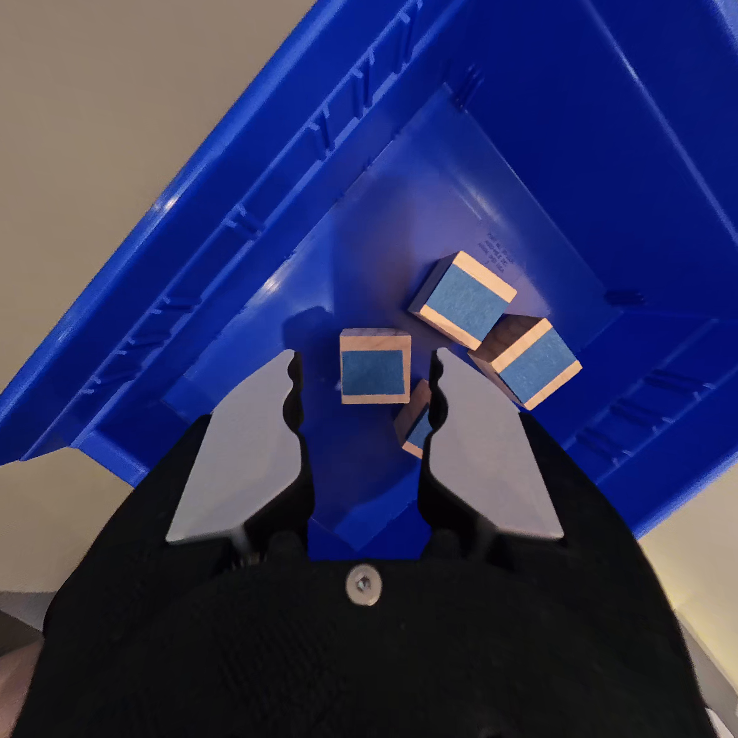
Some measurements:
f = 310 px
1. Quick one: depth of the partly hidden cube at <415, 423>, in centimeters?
Its depth is about 18.0 cm.
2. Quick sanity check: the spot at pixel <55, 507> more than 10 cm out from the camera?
yes
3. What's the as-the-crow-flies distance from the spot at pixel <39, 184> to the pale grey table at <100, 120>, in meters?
Best guess: 0.051 m.
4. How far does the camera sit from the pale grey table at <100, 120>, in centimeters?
17.3 cm from the camera.
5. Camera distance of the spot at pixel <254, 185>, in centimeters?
Approximately 11.4 cm.
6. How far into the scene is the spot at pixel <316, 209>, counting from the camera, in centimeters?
16.9 cm.
